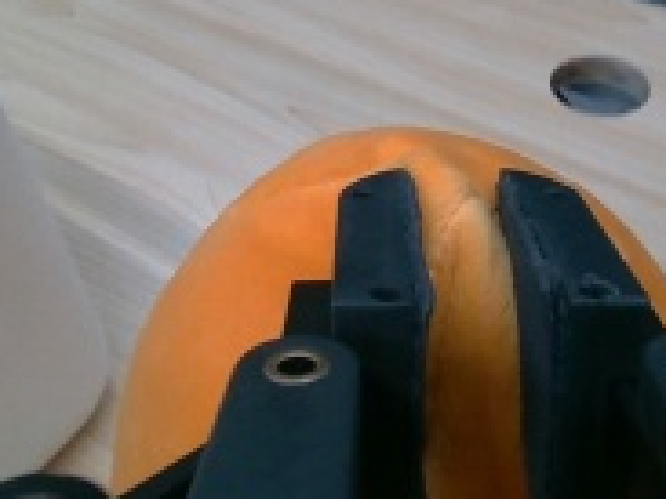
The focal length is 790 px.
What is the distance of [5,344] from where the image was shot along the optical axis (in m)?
0.232

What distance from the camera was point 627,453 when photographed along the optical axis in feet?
0.247

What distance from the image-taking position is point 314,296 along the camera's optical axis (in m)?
0.090

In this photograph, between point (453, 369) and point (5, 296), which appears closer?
point (453, 369)

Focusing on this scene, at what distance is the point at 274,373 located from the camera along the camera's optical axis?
7.0cm

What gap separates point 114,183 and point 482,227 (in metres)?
0.303

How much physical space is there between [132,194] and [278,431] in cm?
31.9

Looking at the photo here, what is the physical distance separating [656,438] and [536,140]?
0.313 metres

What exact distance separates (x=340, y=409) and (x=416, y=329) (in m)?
0.014

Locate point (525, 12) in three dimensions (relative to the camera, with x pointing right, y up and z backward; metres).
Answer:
(0.110, 0.135, -0.435)

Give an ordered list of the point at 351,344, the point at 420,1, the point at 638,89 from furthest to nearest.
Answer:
the point at 420,1 > the point at 638,89 > the point at 351,344

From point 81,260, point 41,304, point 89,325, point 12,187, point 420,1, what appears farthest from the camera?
point 420,1

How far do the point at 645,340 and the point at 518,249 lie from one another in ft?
0.061

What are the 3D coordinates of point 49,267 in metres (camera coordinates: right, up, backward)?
(-0.083, -0.005, -0.240)

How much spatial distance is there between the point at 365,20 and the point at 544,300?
15.32 inches

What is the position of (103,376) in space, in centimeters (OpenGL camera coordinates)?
(-8.0, -4.4, -29.1)

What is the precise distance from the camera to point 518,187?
0.100 meters

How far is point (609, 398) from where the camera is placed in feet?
0.251

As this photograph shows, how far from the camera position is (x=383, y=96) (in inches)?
15.63

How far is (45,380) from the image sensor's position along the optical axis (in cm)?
25.7

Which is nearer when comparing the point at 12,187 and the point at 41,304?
the point at 12,187

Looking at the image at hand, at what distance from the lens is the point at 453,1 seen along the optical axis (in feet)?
1.473

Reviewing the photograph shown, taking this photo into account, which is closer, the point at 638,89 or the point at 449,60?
the point at 638,89
